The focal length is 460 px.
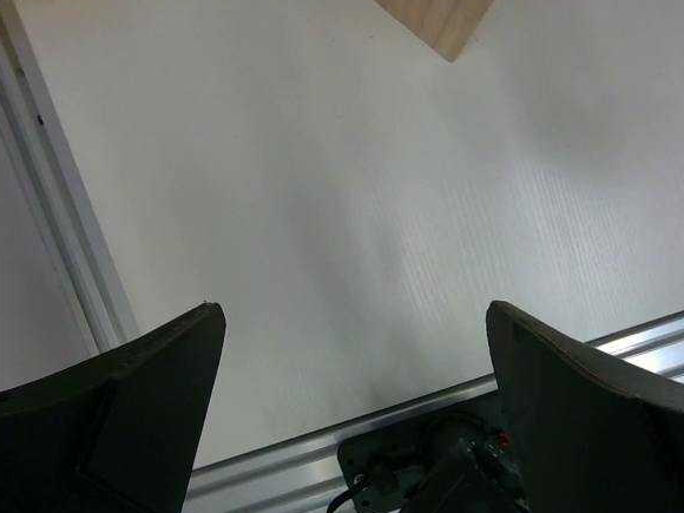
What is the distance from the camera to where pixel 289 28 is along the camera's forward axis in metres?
0.374

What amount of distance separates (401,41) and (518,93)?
10.5 cm

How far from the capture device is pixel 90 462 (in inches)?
3.11

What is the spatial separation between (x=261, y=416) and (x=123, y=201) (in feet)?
0.721

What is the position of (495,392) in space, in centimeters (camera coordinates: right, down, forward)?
(13.3, 11.7, 39.5)

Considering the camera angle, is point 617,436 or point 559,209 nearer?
point 617,436

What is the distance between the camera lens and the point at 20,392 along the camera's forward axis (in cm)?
8.1

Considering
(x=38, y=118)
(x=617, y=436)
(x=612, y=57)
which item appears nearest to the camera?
(x=617, y=436)

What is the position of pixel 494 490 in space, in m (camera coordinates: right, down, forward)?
(0.087, 0.134, 0.260)

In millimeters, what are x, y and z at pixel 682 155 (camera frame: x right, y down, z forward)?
(285, -85, 376)

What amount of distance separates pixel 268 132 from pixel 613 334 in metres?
0.342

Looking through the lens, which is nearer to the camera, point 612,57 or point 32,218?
point 612,57

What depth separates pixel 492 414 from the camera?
0.394 meters

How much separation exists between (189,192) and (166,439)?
1.011ft

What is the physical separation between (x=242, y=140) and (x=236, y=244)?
8.7cm

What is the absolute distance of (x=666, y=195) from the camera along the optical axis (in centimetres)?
37.9

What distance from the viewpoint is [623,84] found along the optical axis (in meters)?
0.372

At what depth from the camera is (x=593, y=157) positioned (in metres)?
0.378

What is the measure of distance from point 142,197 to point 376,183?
0.198 meters

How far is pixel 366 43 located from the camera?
37.4cm

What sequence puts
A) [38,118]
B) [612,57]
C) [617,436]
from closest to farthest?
[617,436] → [612,57] → [38,118]

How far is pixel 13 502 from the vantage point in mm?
66
